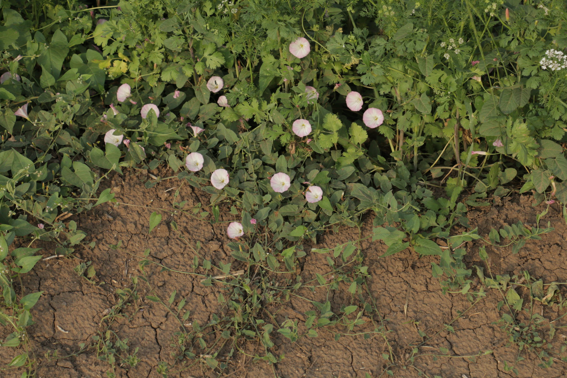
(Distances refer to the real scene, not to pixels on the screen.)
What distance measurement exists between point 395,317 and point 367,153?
3.37 feet

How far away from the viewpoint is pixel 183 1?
2.48m

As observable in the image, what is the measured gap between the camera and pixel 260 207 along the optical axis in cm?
244

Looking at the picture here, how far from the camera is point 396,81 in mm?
2383

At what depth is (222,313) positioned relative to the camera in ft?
6.99

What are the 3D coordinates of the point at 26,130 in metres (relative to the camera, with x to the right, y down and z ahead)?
(-1.52, -0.35, 2.71)

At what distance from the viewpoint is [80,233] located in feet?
7.50

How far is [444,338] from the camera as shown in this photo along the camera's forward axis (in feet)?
6.81

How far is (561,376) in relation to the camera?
1.93m

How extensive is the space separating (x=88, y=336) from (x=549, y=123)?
2386 mm

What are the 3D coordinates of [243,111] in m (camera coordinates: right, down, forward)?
(-0.23, -0.44, 2.57)

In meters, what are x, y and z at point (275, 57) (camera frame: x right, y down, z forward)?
(-0.05, -0.77, 2.69)

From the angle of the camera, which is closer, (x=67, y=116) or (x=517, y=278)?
(x=517, y=278)

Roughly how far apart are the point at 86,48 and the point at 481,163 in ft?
8.64

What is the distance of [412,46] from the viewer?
2133mm

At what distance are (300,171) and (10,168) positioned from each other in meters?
1.57

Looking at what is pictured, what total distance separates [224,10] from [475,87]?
1399 mm

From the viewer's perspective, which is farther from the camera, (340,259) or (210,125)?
(210,125)

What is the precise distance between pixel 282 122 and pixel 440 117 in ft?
2.75

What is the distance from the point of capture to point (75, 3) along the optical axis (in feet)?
9.75

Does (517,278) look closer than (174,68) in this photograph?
Yes
